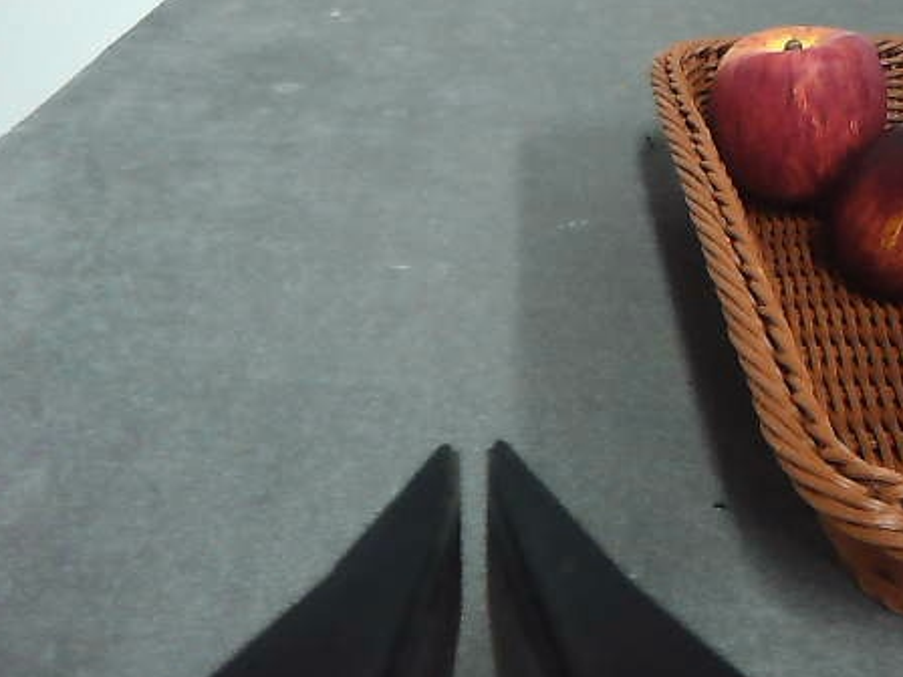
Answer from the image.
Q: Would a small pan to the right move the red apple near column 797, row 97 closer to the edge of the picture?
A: No
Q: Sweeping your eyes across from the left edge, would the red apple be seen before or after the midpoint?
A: After
